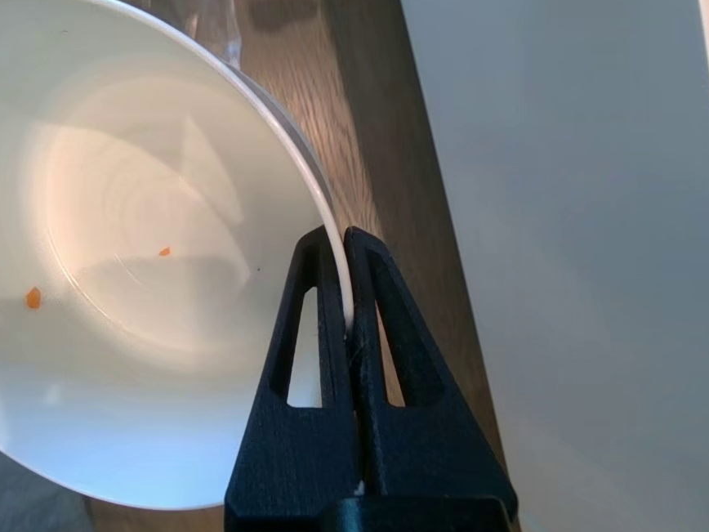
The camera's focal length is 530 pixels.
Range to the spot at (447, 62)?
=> Approx. 18.7in
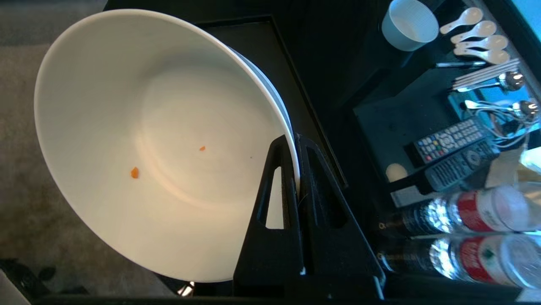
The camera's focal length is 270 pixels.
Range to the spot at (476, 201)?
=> Approx. 15.5in
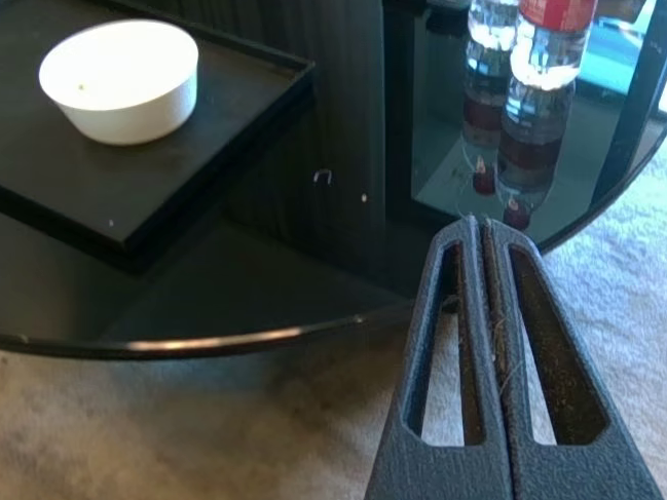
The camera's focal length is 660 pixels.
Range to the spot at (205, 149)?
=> Approx. 21.7in
